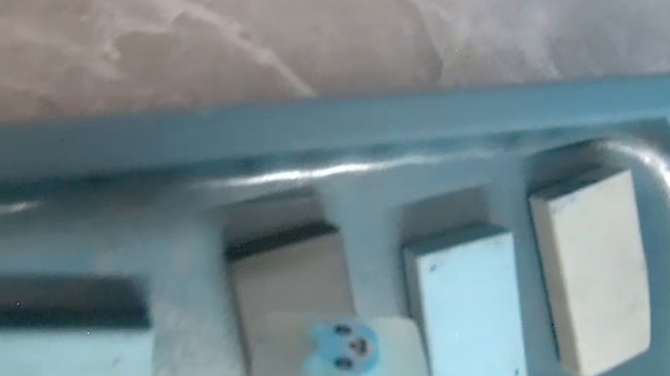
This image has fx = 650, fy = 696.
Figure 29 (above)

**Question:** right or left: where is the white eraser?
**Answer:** right

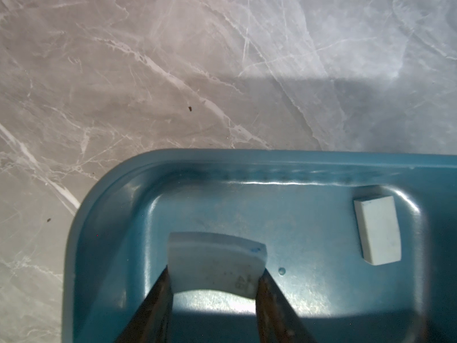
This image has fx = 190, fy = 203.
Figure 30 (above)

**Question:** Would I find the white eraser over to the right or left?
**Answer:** right

